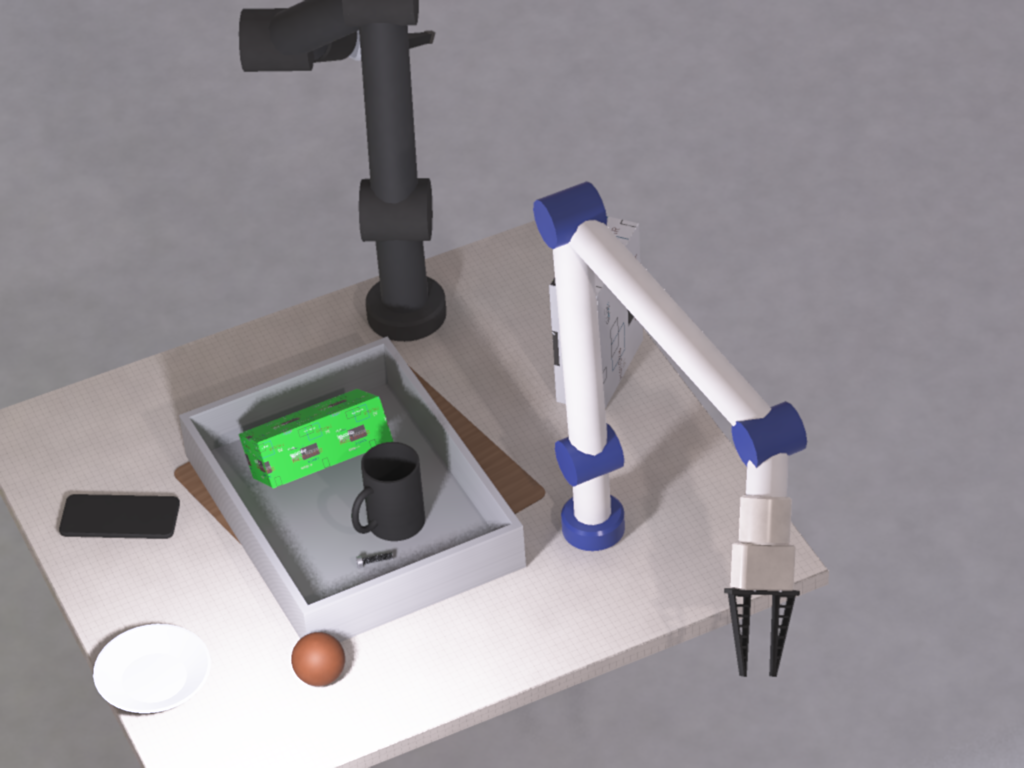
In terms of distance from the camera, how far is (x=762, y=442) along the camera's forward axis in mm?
3813

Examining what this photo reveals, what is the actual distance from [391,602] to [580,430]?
0.318m

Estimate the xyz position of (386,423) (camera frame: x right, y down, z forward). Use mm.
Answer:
(-162, 51, 4274)

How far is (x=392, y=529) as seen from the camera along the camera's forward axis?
4.206 metres

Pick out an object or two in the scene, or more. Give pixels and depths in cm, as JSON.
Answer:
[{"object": "mug", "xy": [390, 492], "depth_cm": 416.0}, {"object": "bolt", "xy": [372, 559], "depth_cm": 418.6}]

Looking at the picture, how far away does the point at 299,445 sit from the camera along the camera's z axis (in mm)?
4237

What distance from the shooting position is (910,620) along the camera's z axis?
497.2 cm

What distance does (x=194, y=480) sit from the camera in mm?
4325

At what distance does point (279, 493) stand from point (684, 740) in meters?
0.855

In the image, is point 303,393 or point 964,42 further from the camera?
point 964,42

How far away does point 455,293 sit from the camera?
4563 mm

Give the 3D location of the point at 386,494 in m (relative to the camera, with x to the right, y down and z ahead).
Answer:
(-0.158, 0.139, 4.163)

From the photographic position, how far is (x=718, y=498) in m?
4.251

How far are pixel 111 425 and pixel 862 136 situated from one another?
186.4cm

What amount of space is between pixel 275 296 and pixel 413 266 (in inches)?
46.10

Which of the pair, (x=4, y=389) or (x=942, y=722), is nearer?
(x=942, y=722)

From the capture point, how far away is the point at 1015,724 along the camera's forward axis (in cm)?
481.5

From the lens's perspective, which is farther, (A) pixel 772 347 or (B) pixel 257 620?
(A) pixel 772 347
